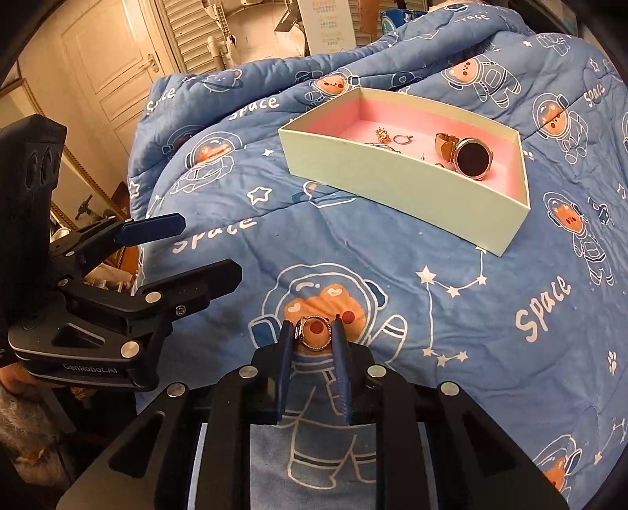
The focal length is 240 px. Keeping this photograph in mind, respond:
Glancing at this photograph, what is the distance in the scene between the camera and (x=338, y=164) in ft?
0.570

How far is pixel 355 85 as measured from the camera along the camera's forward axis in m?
0.267

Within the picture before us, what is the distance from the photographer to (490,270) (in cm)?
12.9

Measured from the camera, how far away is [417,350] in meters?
0.112

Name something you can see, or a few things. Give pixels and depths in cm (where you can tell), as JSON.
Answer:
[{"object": "box", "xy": [393, 184], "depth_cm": 15.7}, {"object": "small jewelry", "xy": [387, 137], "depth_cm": 23.5}, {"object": "white door", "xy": [114, 75]}, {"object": "watch", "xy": [469, 156], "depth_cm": 16.6}, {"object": "ring", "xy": [314, 334]}, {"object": "quilt", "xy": [393, 294], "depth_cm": 13.3}]

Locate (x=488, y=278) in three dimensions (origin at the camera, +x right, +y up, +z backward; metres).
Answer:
(0.114, -0.009, -0.127)

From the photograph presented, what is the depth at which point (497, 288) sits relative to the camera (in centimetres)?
12.2

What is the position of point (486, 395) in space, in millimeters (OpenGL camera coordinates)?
(91, -69, -89)

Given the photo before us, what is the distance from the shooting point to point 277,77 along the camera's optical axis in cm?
26.7

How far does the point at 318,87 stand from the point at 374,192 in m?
0.223

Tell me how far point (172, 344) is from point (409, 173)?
0.187 meters

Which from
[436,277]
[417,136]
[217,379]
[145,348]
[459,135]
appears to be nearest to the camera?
[145,348]

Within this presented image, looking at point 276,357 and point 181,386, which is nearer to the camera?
point 181,386

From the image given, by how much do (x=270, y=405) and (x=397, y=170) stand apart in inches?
5.88

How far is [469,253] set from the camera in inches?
5.53

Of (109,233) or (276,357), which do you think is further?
(109,233)

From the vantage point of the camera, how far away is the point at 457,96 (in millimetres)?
225

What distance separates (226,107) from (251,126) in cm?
6.7
